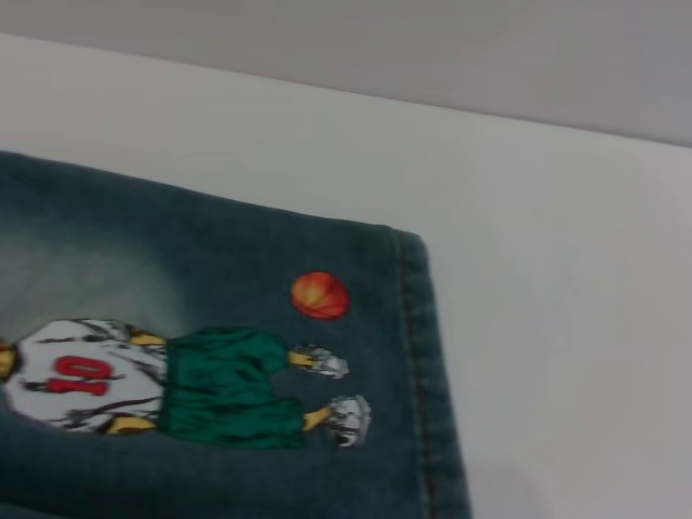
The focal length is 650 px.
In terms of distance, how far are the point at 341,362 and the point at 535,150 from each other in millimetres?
223

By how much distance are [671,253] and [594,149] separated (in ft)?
0.306

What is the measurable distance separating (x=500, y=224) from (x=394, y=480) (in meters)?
0.174

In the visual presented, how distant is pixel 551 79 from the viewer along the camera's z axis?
430mm

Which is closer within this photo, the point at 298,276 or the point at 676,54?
the point at 298,276

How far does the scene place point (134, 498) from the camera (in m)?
0.238

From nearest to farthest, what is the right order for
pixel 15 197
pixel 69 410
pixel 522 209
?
1. pixel 69 410
2. pixel 15 197
3. pixel 522 209

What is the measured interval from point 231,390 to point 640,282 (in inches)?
9.36

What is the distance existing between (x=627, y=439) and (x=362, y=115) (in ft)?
0.805

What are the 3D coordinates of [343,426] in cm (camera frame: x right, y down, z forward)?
(-0.4, 7.0, 27.7)

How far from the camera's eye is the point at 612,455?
0.972 feet

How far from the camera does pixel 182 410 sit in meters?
0.267

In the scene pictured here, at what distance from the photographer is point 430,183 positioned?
0.393m

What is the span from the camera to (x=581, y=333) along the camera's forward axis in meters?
0.339

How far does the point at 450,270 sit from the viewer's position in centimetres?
34.9

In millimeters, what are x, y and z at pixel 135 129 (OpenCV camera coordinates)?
(-122, -74, 371)

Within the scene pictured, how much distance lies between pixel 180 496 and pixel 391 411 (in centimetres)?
9.4

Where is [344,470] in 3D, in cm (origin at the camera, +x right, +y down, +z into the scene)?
(-0.4, 8.4, 26.4)

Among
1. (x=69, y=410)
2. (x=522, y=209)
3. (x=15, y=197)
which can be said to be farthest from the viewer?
(x=522, y=209)

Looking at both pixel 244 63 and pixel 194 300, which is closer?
pixel 194 300

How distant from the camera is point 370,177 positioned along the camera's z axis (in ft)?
1.265

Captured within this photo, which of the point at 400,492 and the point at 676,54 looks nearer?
the point at 400,492

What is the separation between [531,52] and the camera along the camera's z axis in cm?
41.4
